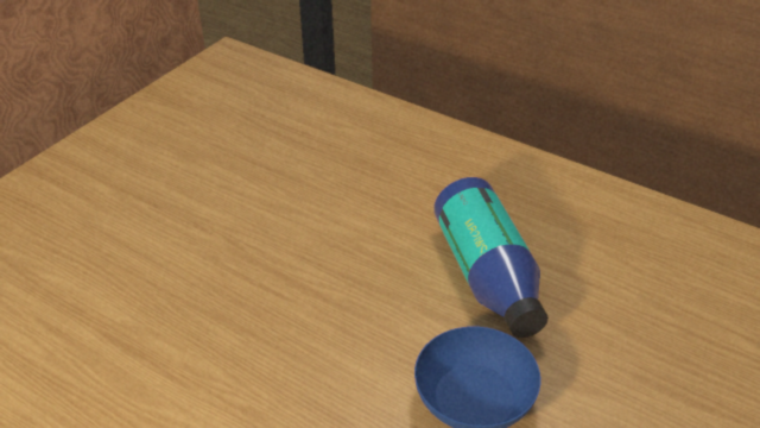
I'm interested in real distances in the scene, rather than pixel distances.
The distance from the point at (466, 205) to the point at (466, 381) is 15.1 cm.
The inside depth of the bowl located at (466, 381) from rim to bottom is 2.5 cm.
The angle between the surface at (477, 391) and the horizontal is 0°.
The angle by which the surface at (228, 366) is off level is 0°.
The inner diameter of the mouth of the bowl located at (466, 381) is 8.6 cm.
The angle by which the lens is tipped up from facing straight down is 49°.
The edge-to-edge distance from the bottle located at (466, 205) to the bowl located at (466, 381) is 1.0 cm.
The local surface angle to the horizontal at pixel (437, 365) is 49°.
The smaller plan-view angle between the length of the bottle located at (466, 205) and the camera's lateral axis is 75°.
